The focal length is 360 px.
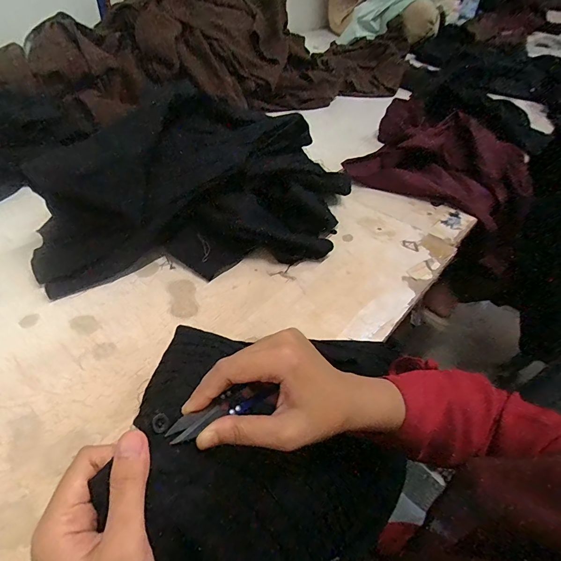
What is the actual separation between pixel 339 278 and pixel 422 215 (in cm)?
25.0

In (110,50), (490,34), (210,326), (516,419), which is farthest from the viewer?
(490,34)

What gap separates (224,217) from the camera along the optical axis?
561mm

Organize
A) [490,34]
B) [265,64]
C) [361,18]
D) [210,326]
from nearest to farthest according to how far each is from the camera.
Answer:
[210,326] → [265,64] → [490,34] → [361,18]

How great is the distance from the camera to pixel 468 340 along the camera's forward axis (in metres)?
1.093

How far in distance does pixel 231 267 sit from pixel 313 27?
1.613 metres

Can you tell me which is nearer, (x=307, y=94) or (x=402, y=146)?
(x=402, y=146)

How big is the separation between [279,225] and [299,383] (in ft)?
1.248

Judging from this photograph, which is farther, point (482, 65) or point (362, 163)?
point (482, 65)

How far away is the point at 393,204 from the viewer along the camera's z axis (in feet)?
2.353

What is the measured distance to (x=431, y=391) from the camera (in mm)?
333

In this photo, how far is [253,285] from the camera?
0.536 metres

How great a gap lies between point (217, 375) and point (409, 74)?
4.662 feet

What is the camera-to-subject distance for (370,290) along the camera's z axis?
1.788ft

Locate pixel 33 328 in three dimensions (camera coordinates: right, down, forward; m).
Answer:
(-0.312, 0.061, 0.461)

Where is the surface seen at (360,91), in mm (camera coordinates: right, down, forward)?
(255, -601, 1160)

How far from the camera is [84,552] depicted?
174mm

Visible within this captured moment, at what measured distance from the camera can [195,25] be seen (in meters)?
0.894

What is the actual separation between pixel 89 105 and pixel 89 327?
540 millimetres

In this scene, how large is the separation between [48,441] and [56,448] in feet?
0.045

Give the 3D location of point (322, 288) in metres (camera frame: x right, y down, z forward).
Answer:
(0.063, 0.012, 0.544)

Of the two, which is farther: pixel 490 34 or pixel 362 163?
pixel 490 34

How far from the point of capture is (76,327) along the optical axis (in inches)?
18.37
